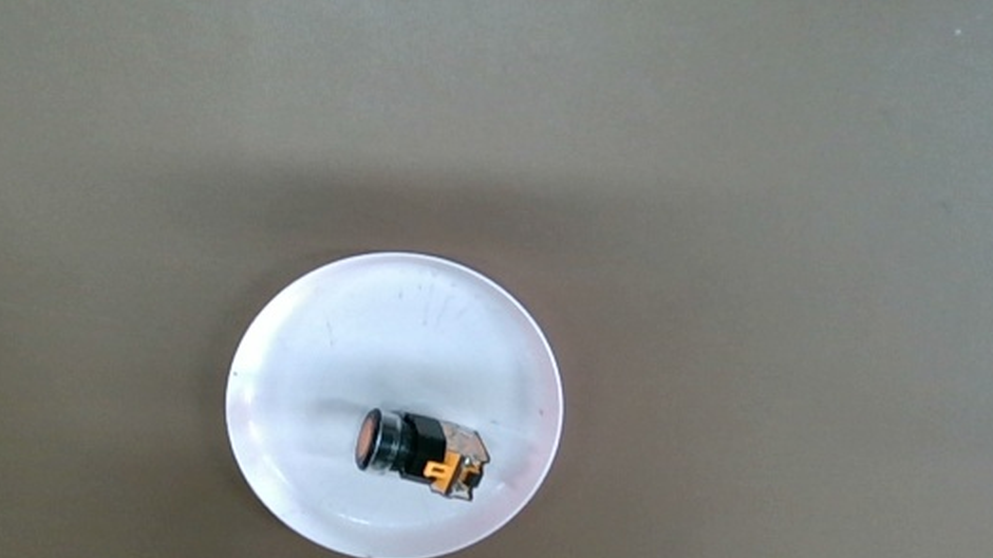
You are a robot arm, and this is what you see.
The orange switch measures 1.4 inches across.
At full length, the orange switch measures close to 2.8 inches.
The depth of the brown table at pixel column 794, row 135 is 14.8 inches.
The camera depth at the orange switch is 15.4 inches.
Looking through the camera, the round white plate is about 16.6 inches away.
